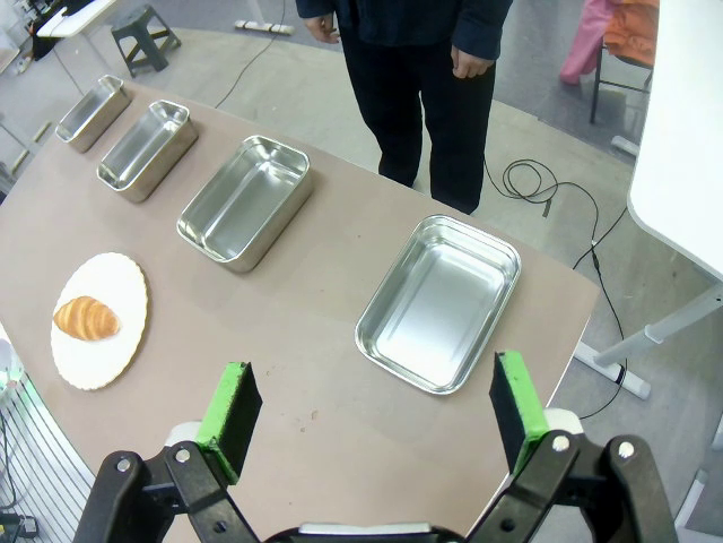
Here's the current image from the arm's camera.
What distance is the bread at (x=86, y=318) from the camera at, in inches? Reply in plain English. The camera is 19.9 in from the bread at (x=86, y=318).
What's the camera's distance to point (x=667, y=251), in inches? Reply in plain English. Estimated at 50.7 in.
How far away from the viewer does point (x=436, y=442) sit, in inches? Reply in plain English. Looks like 16.3 in.
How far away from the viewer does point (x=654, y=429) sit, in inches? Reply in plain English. Roughly 41.5 in from the viewpoint.
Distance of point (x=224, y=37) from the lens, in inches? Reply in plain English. 89.2 in, roughly.
